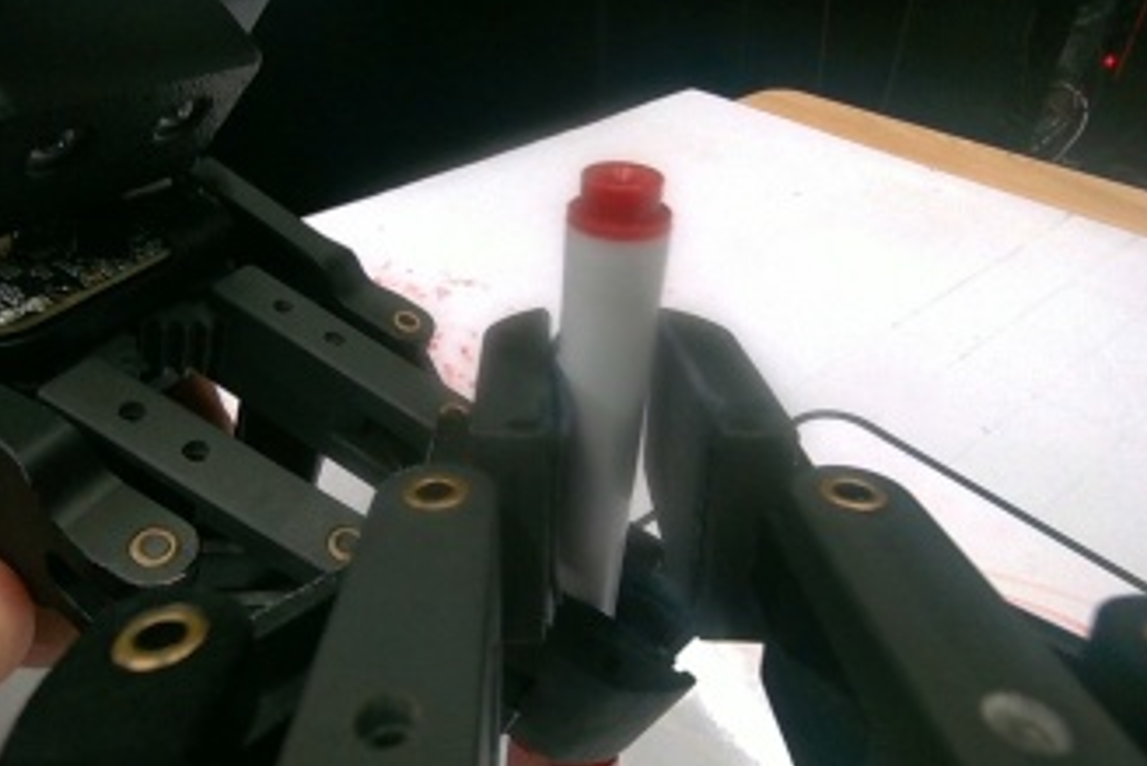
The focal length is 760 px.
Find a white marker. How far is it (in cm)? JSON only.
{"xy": [617, 215], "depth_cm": 8.2}
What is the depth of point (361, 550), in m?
0.062
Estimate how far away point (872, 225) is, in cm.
39.1
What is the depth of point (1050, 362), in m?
0.298
